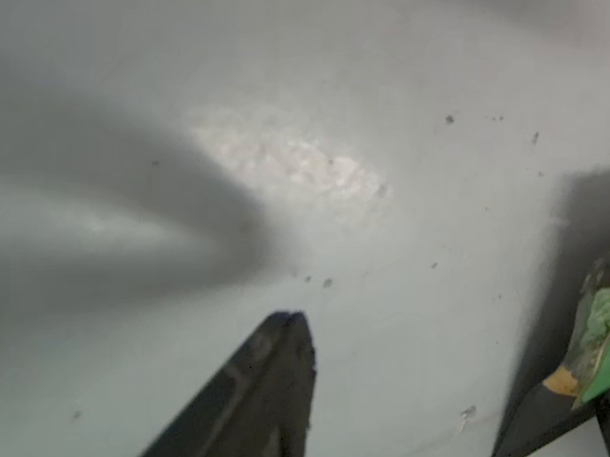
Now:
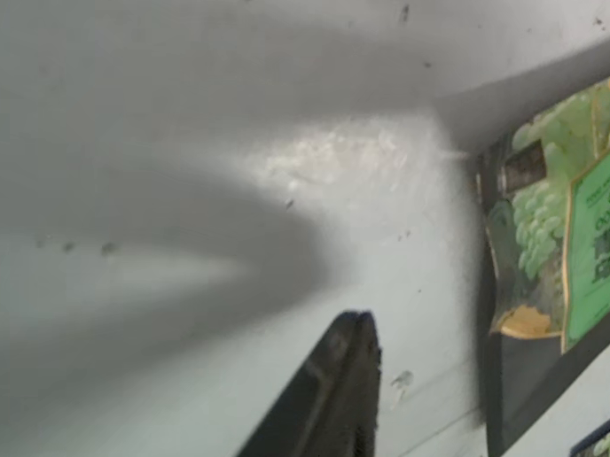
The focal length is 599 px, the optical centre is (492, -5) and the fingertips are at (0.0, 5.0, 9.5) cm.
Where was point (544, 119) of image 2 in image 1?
out of view
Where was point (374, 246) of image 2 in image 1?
[475, 303]
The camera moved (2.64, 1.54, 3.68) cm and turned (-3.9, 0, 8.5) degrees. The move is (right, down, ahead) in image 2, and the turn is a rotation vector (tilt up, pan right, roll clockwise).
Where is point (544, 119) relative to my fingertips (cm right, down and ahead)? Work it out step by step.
Match in image 1: out of view, so can't triangulate
Estimated depth ≈ 12.0 cm
Right of the camera ≈ 1.1 cm
Down from the camera ≈ 2.3 cm
From the fingertips = (right, down, depth) - fingertips = (1.1, 2.3, 12.0) - (0.0, 5.0, 9.5) = (1.1, -2.7, 2.5) cm
Between the fingers? no
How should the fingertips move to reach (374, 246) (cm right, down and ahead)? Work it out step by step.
Match in image 1: (475, 303)
Lens distortion: small
Without the rotation = (475, 303) rotated by (3.9, 0, -8.5) degrees = (517, 252)
Parallax in x = 517 - 374 = 143 px
Pixels from centre = 517 - 492 = 25 px
Depth = (focal length · move right - pixels from centre · move ahead) / parallax = (599 · 2.64 - 25 · 3.68) / 143 = (1581.36 - 92) / 143 = 1489.36 / 143 = 10.4 cm
Right of the camera ≈ -2.1 cm
Down from the camera ≈ 4.1 cm
From the fingertips = (right, down, depth) - fingertips = (-2.1, 4.1, 10.4) - (0.0, 5.0, 9.5) = (-2.1, -0.9, 0.9) cm
Between the fingers? maybe
